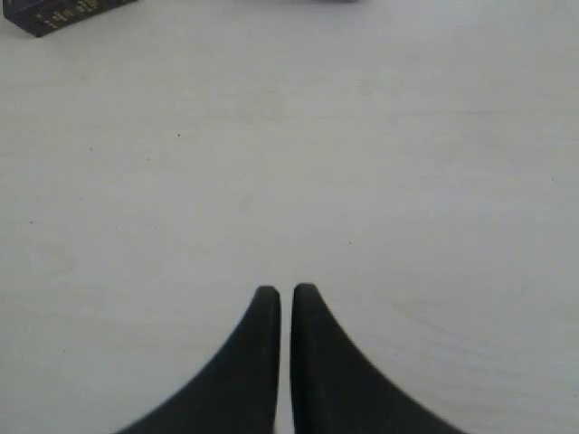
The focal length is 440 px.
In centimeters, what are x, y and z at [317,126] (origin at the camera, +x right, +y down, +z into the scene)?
(1.8, -4.4, 27.1)

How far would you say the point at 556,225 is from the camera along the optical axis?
232 millimetres

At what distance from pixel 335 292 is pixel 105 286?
148 mm

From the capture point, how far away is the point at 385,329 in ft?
0.80

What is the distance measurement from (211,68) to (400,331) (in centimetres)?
20.0

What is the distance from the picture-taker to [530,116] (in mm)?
244

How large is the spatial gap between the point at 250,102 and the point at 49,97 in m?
0.15

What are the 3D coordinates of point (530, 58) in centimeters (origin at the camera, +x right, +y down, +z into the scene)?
(13.4, -7.8, 24.8)

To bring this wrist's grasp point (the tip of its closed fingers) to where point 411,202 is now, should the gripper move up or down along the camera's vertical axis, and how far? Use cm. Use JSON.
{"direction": "up", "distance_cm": 3.0}

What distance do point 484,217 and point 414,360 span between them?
0.09 m

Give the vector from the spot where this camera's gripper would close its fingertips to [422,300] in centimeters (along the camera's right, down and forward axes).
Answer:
(7.3, 2.3, 12.2)

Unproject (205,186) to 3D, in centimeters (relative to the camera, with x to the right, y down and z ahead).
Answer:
(-5.2, -0.8, 28.2)

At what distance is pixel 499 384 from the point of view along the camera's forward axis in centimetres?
22.7

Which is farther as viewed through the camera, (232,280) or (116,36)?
(116,36)

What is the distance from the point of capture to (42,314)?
296mm

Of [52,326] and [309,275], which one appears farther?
[52,326]

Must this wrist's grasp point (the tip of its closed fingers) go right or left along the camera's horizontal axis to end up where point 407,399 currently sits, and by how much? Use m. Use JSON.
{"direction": "right", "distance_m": 0.019}

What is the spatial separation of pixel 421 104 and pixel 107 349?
0.24m

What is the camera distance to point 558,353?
0.732 ft

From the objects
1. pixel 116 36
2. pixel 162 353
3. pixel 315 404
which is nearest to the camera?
pixel 315 404

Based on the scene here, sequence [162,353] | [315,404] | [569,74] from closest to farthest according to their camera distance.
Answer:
[315,404] < [569,74] < [162,353]

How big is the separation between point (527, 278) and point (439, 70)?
12.4 cm

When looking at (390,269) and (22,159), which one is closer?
(390,269)

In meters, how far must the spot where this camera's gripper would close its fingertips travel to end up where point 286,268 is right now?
0.14

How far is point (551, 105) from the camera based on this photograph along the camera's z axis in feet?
0.79

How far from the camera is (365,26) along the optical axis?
27.4cm

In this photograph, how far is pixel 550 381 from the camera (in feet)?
0.73
